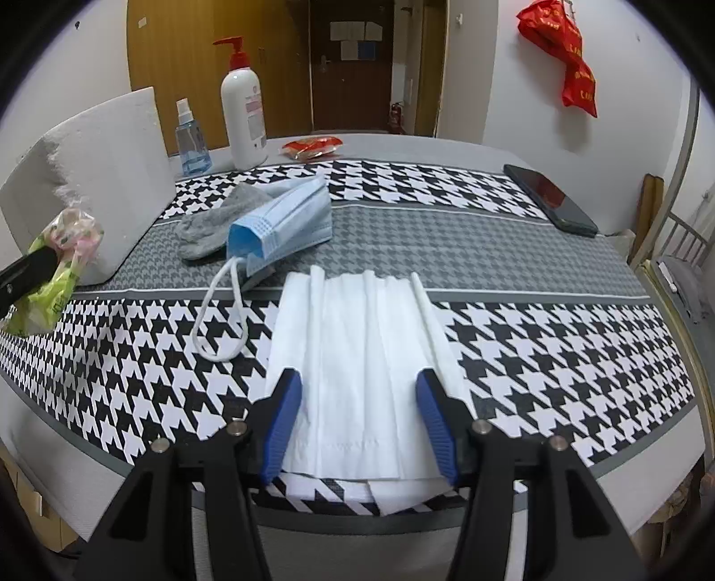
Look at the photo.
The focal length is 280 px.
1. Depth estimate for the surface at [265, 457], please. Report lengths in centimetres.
approximately 6.7 centimetres
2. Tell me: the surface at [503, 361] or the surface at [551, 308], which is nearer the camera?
the surface at [503, 361]
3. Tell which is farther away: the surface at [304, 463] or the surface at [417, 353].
the surface at [417, 353]
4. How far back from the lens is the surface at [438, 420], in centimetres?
approximately 8.6 centimetres
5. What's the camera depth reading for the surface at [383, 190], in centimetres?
approximately 26.4 centimetres
